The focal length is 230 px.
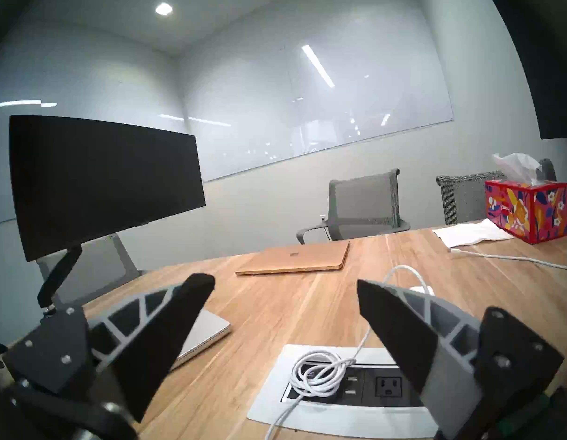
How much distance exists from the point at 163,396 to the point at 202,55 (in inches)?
134.33

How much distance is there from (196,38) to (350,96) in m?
2.17

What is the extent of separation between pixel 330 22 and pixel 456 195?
2327mm

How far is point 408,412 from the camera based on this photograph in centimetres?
17.2

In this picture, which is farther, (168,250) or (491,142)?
(168,250)

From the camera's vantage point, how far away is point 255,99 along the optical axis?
244.7cm

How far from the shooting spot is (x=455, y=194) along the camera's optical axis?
0.67 metres

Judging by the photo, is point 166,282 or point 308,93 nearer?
point 166,282

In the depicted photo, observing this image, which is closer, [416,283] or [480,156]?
[416,283]

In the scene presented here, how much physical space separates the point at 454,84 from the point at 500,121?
0.57 meters

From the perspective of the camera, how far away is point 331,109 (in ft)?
7.14

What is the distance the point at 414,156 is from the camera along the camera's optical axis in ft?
6.53

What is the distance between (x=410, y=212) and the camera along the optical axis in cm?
210.7

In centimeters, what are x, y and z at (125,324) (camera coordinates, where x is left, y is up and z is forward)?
(5.3, -3.5, 6.9)

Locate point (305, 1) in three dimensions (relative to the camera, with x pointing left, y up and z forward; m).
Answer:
(-0.237, 2.312, 2.037)

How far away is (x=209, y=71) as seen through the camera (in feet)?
8.55

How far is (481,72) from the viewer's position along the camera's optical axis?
1301 mm
